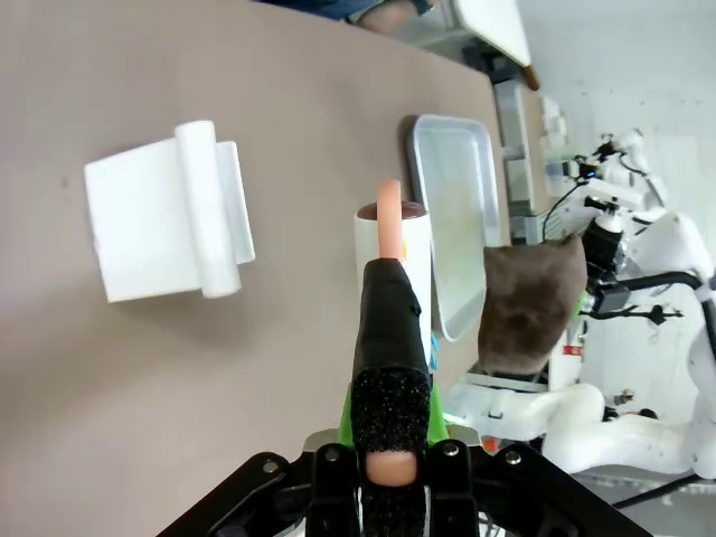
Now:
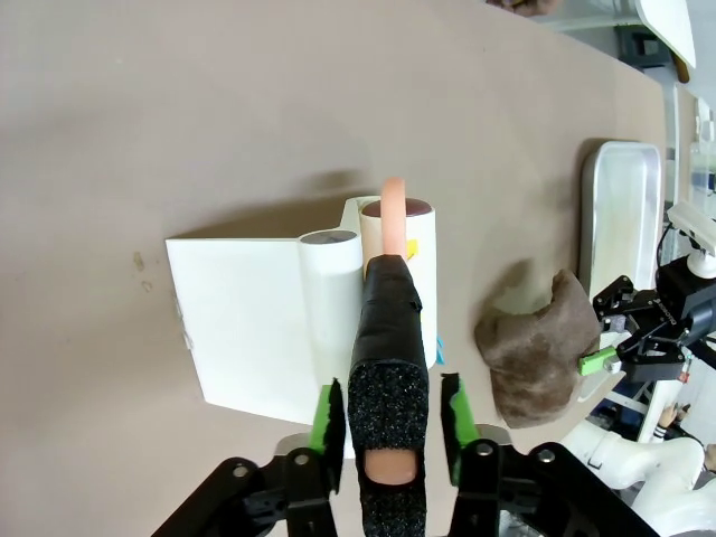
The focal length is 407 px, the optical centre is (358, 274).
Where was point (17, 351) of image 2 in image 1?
out of view
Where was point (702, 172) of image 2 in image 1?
[555, 163]
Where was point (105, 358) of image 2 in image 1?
[34, 259]
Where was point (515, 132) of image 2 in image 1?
[338, 106]
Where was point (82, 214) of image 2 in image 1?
[27, 146]
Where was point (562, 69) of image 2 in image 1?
[378, 61]
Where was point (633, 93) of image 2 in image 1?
[454, 81]
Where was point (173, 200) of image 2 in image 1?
[89, 140]
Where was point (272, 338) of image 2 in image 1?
[159, 216]
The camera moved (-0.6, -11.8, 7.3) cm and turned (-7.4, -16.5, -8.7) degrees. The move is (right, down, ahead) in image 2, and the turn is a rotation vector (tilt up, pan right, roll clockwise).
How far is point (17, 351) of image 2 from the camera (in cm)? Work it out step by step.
Same point in image 1: out of view, so can't triangulate
Estimated depth ~ 16.3 cm
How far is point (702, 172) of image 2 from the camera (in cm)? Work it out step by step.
Same point in image 1: (555, 163)
Lens distortion: too large to triangulate
Estimated depth ~ 134.0 cm
